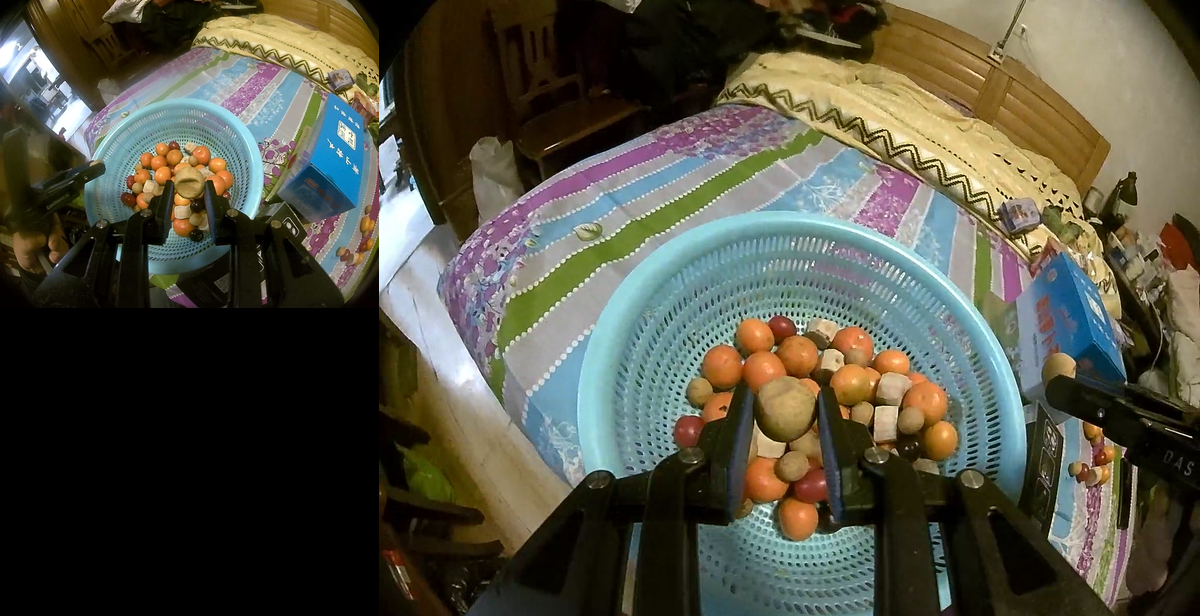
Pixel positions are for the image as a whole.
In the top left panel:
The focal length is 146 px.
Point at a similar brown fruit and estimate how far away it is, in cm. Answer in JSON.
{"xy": [188, 182], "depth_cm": 11.2}
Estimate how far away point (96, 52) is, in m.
0.906
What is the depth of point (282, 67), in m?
0.459
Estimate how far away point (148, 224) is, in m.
0.074
